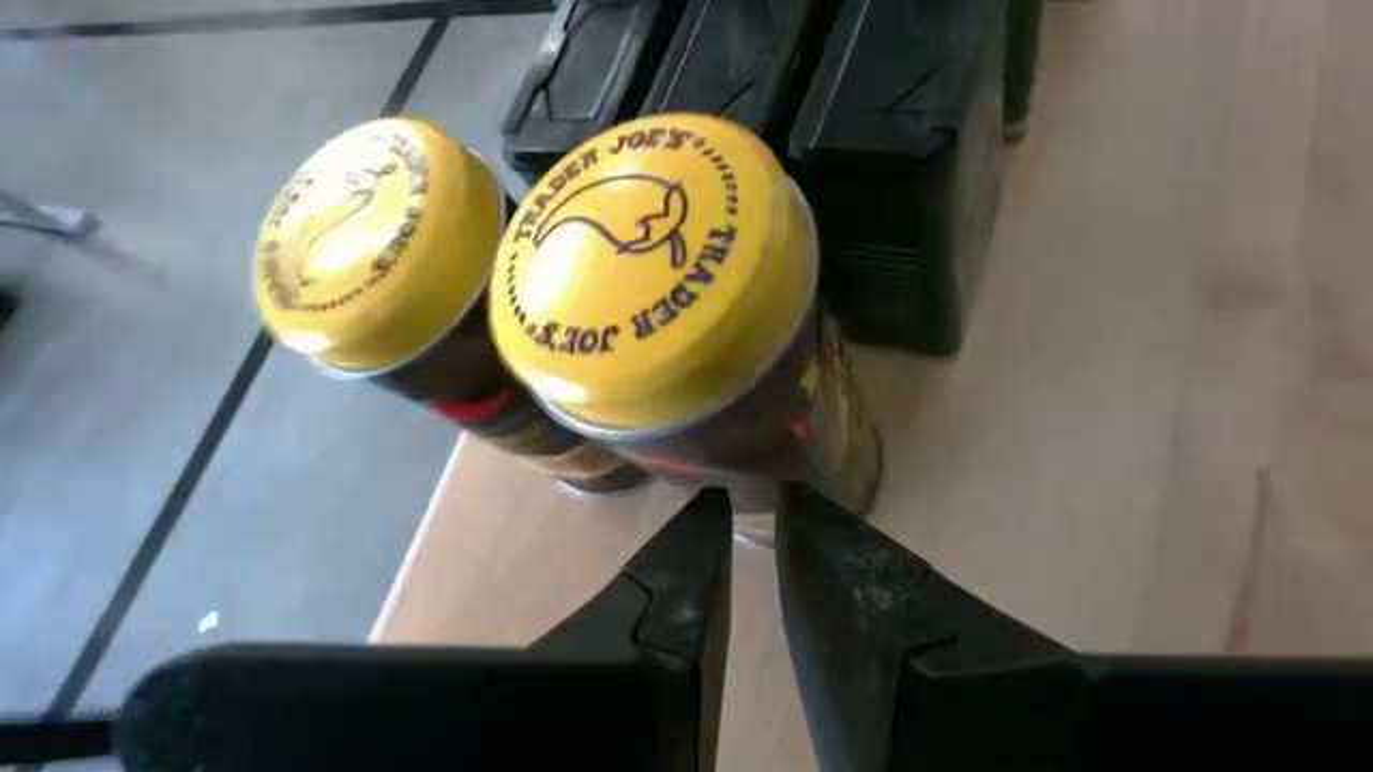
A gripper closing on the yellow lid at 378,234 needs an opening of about 47 millimetres.
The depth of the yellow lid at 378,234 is 120 millimetres.
